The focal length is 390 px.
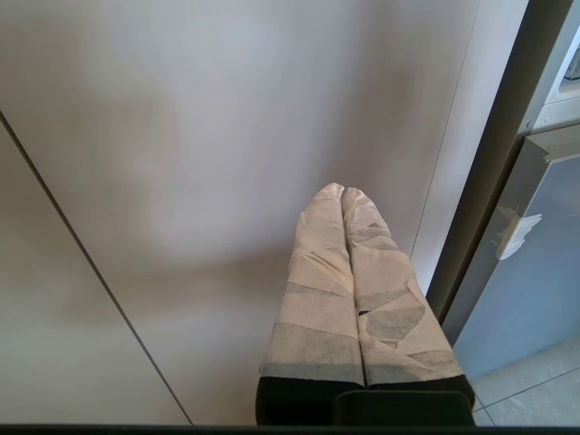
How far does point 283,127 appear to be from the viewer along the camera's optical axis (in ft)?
1.277

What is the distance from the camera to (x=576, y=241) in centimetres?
65.2

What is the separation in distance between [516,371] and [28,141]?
1236 millimetres

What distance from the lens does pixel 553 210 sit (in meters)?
0.550

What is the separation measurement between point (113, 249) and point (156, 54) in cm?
21.0

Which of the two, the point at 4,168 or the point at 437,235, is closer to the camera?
the point at 4,168

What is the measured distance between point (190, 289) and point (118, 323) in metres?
0.096

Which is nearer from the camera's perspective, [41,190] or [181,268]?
[41,190]

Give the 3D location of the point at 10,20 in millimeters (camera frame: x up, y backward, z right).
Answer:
(127, -260, -180)

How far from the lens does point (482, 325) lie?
0.783 metres

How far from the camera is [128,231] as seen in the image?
1.334 ft

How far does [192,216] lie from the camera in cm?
42.3

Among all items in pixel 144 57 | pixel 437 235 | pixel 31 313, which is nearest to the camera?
pixel 144 57

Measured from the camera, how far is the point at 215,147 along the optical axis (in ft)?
1.237

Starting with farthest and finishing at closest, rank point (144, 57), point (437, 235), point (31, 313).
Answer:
1. point (437, 235)
2. point (31, 313)
3. point (144, 57)

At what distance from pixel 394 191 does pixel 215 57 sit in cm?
30.2

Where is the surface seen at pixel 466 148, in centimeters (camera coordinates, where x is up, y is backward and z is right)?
(9.4, -52.5, 24.0)

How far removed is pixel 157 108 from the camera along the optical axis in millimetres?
332

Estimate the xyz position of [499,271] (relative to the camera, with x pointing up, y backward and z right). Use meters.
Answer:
(-0.089, -0.628, 0.344)

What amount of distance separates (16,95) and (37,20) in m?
0.057

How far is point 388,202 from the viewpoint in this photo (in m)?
0.537

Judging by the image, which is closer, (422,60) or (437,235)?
(422,60)

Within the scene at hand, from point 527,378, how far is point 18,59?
1.280m
